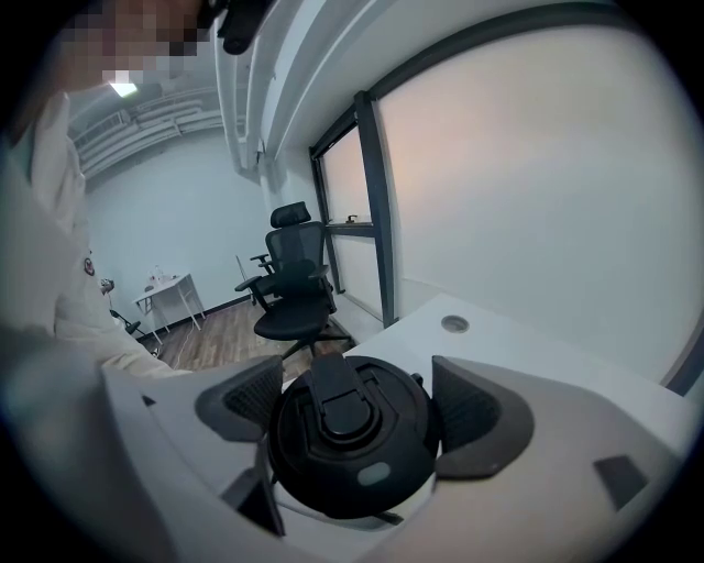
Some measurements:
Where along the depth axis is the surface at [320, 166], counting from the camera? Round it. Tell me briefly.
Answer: The surface at [320, 166] sits about 164 cm away.
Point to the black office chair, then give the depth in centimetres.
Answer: [289, 289], 150 cm
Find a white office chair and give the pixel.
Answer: This photo doesn't show any white office chair.
